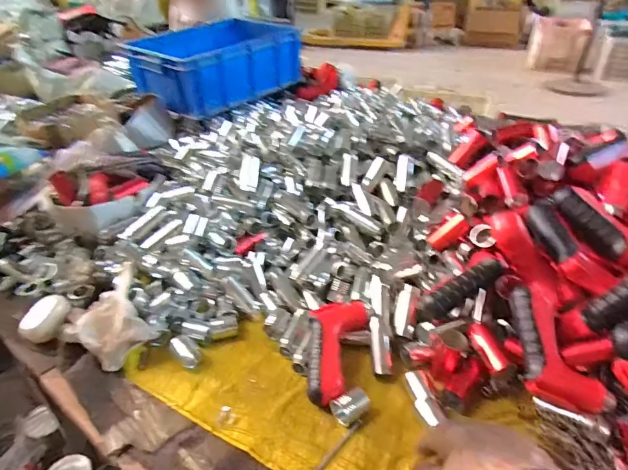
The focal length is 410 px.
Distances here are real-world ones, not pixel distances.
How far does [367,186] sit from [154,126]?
56.7cm

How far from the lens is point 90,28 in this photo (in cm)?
193.8

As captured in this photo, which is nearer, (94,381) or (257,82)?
(94,381)

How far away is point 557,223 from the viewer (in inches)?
20.51

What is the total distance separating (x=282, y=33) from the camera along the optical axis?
109.9 cm

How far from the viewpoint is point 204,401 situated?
0.474 meters

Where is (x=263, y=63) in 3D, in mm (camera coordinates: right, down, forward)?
(-130, -445, 1077)

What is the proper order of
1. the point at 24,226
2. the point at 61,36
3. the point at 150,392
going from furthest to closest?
1. the point at 61,36
2. the point at 24,226
3. the point at 150,392

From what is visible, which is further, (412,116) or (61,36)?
(61,36)

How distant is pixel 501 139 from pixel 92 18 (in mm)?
2021

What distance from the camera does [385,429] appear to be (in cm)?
44.8

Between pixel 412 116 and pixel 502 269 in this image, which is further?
pixel 412 116

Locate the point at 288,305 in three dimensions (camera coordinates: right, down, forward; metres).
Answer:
(-0.035, 0.098, 0.576)

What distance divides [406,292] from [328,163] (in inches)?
12.23

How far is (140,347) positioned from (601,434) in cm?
52.1

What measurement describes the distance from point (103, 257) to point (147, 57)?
565mm

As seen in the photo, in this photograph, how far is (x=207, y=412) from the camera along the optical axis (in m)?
0.464

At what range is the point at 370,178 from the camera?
0.756 metres

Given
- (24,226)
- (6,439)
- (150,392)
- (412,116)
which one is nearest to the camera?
(150,392)

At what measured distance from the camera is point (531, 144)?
61.2 cm

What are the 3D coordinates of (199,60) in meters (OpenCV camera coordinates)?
(-0.256, -0.390, 0.925)

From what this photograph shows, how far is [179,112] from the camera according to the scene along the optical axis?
105.7 centimetres

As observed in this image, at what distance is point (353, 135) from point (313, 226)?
0.203 meters
